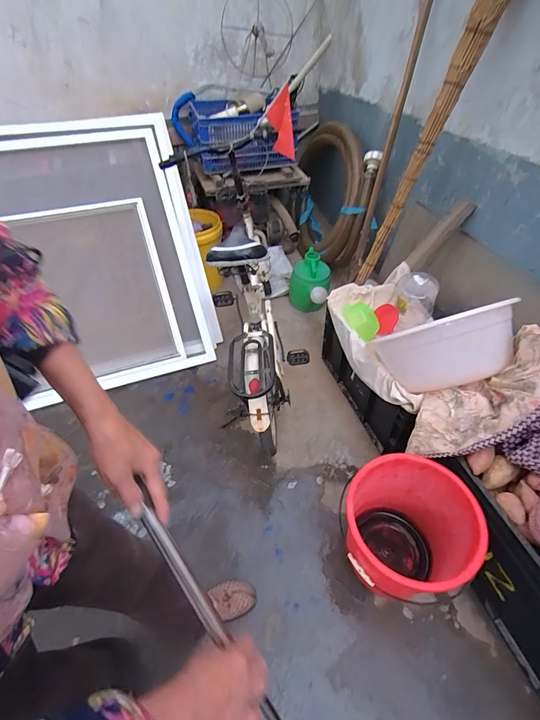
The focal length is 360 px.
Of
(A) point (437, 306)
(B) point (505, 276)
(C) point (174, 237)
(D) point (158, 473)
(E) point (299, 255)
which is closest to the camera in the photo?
(D) point (158, 473)

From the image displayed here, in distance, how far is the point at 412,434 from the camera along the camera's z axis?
3.340ft

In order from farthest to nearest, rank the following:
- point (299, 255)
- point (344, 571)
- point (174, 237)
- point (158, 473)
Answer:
point (299, 255) > point (174, 237) > point (344, 571) > point (158, 473)

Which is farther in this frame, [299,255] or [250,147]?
[299,255]

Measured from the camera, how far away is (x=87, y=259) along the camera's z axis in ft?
5.445

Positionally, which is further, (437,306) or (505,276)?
(437,306)

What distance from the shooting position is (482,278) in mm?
1300

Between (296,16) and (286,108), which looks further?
(296,16)

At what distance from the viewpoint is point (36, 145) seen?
1.662 metres

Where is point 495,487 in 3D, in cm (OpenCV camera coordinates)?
(58.9, 33.3, 93.5)

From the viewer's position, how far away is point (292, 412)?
147.1 centimetres

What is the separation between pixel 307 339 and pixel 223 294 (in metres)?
0.481

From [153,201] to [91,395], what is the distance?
1544mm

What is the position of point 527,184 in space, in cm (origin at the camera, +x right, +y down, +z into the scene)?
(80.1, -54.6, 111.3)

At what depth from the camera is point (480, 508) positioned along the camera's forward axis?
893 mm

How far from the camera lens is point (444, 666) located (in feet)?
3.022

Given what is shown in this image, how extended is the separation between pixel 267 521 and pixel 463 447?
0.640 meters

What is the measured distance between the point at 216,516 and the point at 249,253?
0.863 m

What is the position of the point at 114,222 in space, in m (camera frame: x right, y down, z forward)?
(-0.727, -0.639, 1.672)

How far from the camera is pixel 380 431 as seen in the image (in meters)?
1.370

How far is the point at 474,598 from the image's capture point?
1.014 m

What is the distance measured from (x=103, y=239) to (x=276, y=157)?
97.8 centimetres

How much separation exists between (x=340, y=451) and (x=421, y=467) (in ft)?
1.232
